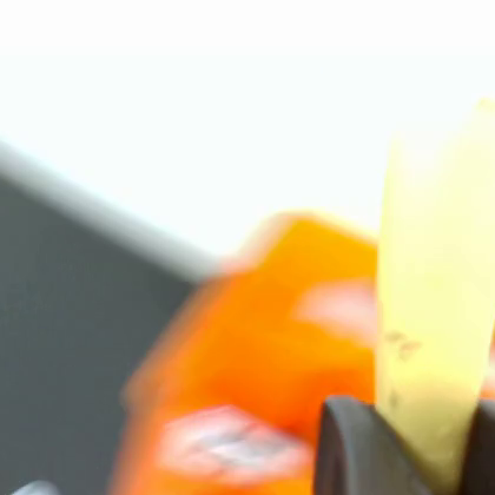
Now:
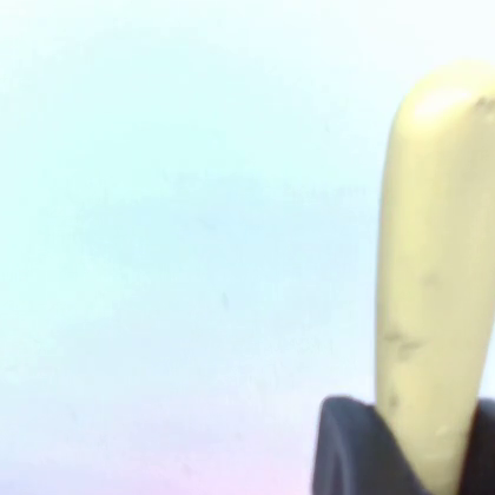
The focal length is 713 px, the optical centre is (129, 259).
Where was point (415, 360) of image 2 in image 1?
moved
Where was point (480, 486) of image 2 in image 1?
on the gripper
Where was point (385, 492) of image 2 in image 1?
on the gripper
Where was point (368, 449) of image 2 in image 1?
on the gripper
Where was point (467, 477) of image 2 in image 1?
on the gripper
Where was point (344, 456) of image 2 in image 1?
on the gripper
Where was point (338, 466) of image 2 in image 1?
on the gripper
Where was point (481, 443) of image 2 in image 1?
on the gripper
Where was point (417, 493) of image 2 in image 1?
on the gripper
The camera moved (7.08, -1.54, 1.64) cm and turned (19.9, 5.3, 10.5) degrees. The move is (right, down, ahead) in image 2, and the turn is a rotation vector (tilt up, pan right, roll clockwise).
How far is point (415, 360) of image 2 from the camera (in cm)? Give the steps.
Match in image 1: it moved, so can't triangulate
Depth: about 10.2 cm
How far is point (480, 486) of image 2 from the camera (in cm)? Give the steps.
Match in image 1: it moves with the camera, so can't triangulate
Depth: about 10.9 cm
